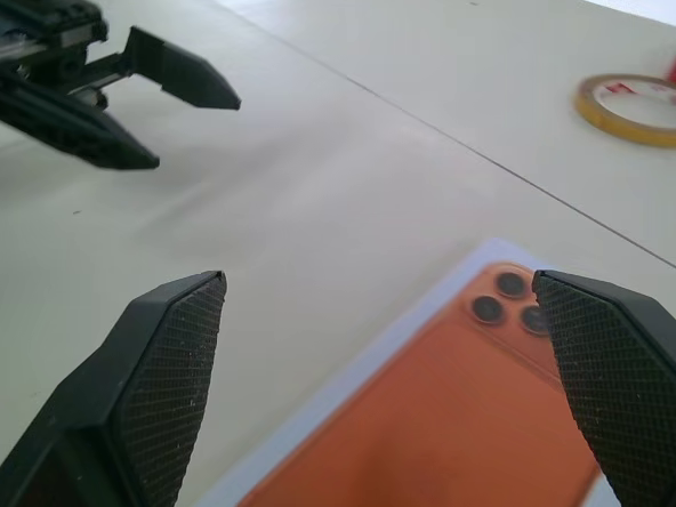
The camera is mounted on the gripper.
The z-distance from the camera to the point at (72, 46) is 23.3 centimetres.
Measured from the camera, the point at (434, 201) is 28.7 centimetres away.
When the point at (636, 387) and the point at (496, 171) are compared by distance to the camera, the closer is the point at (636, 387).
Comparing the point at (586, 233) with the point at (463, 182), the object at greater depth is the point at (463, 182).
Taking depth into account, the point at (586, 233) and the point at (481, 193) are 6.7 centimetres apart.
The distance from the point at (463, 182) to the point at (72, 46) is 24.0 centimetres.
